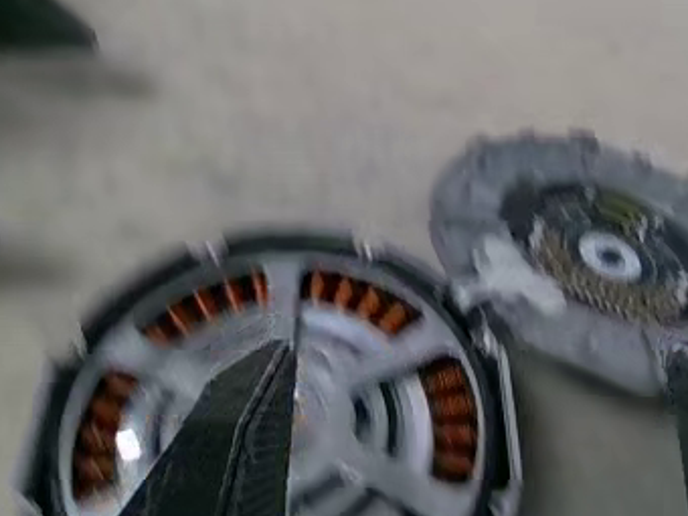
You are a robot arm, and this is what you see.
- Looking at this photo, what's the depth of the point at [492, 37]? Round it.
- That's 25 cm.
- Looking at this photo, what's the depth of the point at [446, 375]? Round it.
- That's 15 cm.
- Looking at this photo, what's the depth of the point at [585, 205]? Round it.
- That's 19 cm.
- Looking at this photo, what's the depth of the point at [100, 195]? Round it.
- That's 21 cm.
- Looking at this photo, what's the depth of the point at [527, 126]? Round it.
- That's 22 cm.
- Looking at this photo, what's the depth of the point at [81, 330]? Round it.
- That's 15 cm.
